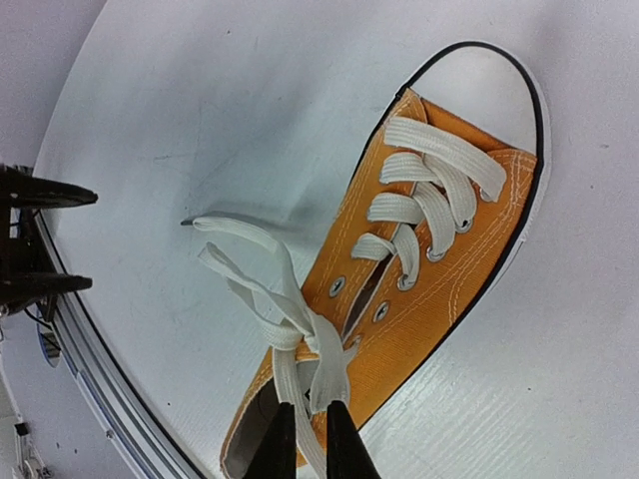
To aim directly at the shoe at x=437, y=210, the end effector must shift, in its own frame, up.
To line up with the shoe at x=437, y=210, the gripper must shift right.
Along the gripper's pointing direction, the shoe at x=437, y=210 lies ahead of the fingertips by 5.6 centimetres.
